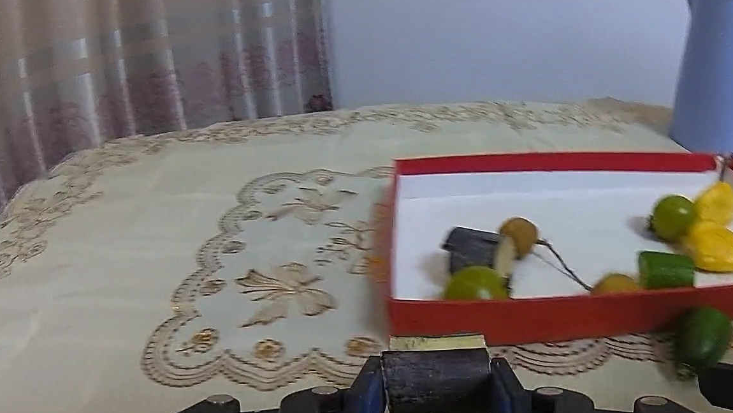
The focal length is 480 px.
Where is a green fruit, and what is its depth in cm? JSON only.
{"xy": [473, 282], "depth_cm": 24.3}
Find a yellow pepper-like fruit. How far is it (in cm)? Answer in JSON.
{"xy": [711, 245], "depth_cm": 29.2}
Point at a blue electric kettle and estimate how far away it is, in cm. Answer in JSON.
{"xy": [732, 101], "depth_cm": 45.6}
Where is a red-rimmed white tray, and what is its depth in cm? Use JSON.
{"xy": [591, 202], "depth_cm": 38.1}
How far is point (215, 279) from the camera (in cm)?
30.2
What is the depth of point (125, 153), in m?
0.549
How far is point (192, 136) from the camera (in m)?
0.590
